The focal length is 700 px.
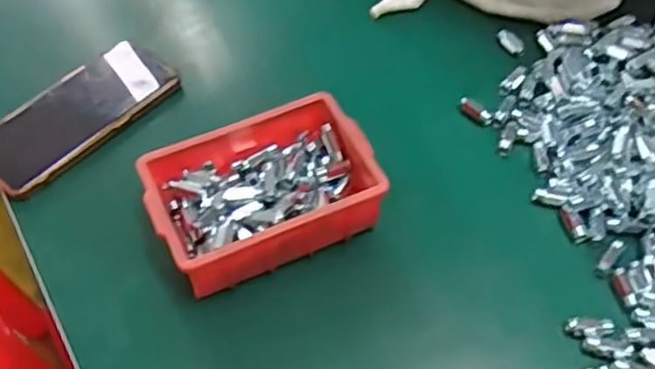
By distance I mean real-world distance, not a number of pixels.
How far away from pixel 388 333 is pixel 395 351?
0.51 inches

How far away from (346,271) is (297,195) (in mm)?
64

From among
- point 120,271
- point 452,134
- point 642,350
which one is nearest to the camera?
point 642,350

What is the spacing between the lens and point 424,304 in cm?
47.9

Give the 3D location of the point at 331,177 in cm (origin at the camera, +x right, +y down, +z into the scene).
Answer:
(0.3, -0.5, 48.8)

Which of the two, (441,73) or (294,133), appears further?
(441,73)

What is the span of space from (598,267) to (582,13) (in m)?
0.247

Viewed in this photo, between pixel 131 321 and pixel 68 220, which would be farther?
pixel 68 220

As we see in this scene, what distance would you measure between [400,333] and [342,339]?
40 mm

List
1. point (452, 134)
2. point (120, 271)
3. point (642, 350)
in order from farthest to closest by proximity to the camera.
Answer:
point (452, 134), point (120, 271), point (642, 350)

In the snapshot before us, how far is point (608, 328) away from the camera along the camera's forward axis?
0.448m

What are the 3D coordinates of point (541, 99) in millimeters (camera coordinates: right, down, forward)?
(170, -68, 560)

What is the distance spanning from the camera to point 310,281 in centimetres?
47.7

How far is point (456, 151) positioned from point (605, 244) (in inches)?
5.01

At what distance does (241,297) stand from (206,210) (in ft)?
0.210

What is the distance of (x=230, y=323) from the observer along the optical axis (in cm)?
45.8

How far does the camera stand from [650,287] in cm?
46.1

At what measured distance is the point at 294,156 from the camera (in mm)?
495

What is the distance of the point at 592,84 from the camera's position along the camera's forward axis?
552 millimetres

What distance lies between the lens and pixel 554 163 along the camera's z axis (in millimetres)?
523

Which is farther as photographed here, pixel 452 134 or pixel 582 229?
pixel 452 134

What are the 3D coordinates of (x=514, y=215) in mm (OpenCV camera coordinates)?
(136, 23, 510)

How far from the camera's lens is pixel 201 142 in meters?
0.481
